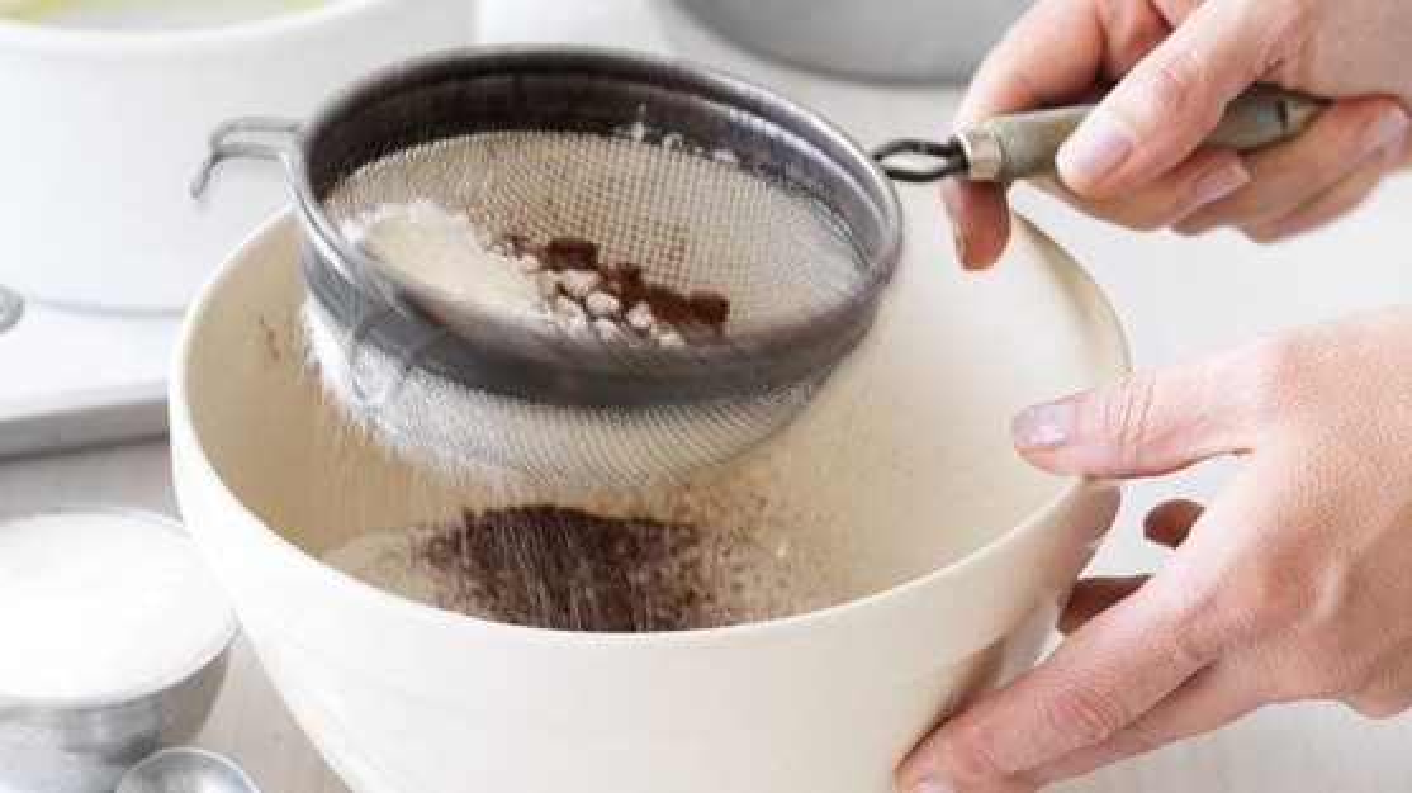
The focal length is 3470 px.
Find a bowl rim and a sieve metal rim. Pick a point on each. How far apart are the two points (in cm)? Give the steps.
Bowl rim: at (604, 642), depth ≈ 81.2 cm
Sieve metal rim: at (556, 350), depth ≈ 84.9 cm
Difference across the image ≈ 7.0 cm
Depth difference = 84.9 - 81.2 = 3.7 cm
Straight-line distance = √(difference across the image² + depth difference²) = √(7.0² + 3.7²) = 7.9 cm
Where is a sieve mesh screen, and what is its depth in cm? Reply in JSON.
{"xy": [635, 216], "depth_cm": 99.1}
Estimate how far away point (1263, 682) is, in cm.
87.7
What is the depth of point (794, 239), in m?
0.961
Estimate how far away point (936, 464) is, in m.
1.009
